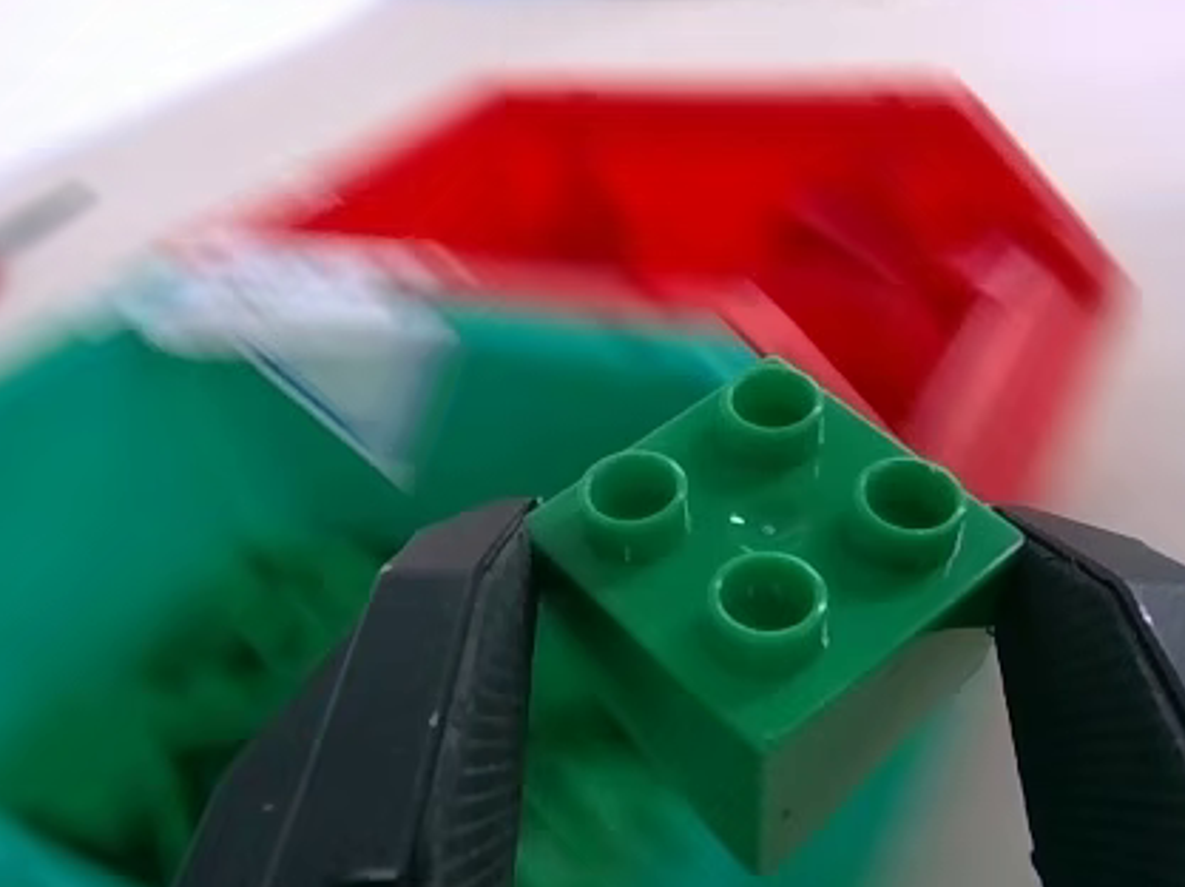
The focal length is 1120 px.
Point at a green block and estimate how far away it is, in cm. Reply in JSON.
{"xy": [774, 561], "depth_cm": 9.0}
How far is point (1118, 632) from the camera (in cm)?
7.3
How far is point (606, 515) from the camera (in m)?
0.100
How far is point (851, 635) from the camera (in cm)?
8.9
